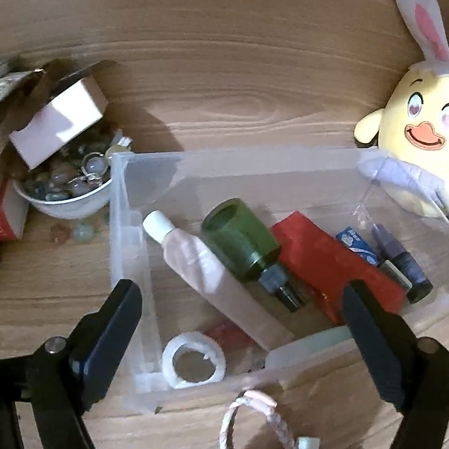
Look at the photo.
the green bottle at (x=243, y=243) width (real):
3.9 cm
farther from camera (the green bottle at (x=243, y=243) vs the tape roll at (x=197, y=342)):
the green bottle
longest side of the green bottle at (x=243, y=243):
9.8 cm
